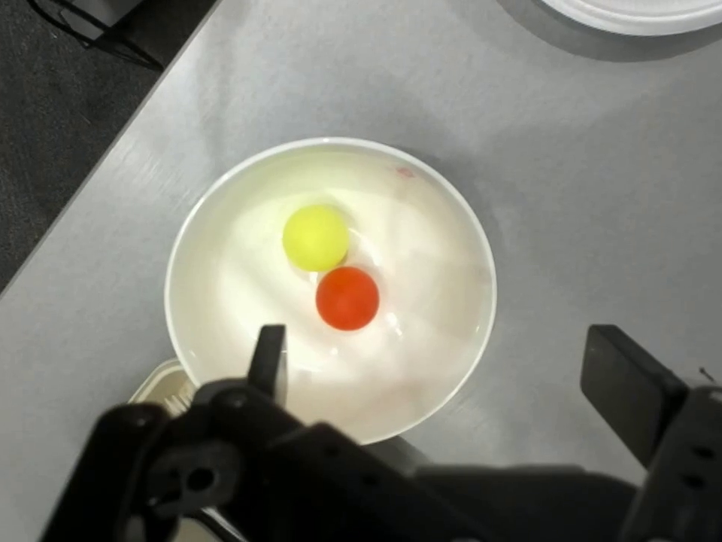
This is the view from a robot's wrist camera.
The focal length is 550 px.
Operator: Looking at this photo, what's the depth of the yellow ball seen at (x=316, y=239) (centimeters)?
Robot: 31.5
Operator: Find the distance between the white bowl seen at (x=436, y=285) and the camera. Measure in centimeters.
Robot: 33.7
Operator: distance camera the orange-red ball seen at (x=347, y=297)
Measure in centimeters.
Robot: 32.8
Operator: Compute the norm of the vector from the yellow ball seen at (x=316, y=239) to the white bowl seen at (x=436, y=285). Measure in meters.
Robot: 0.079
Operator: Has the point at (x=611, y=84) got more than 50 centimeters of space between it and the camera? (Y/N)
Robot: N
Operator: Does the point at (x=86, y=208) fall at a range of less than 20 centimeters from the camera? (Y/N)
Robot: N
